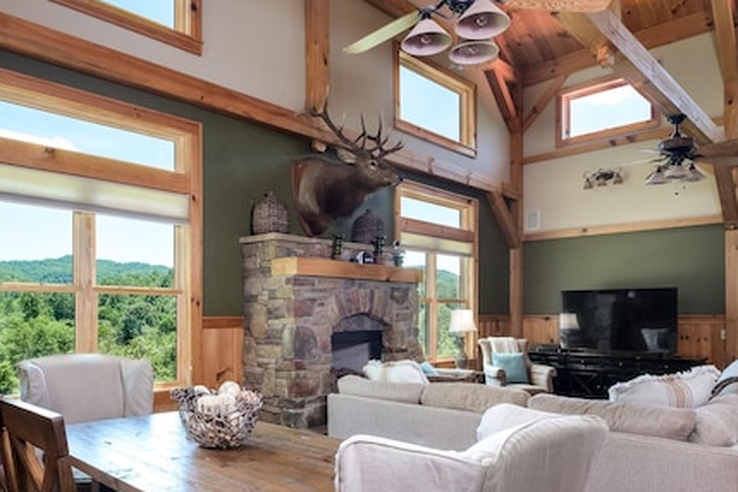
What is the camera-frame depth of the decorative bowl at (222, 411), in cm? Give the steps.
Edges: (173, 398), (261, 398)
Real size across the line of sight ~ 35.8 cm
Size in the image = 261 - 173 = 88 px
Focal length ~ 580 px
Distance = focal length * real size / size in the image = 580 * 35.8 / 88 = 236.0 cm
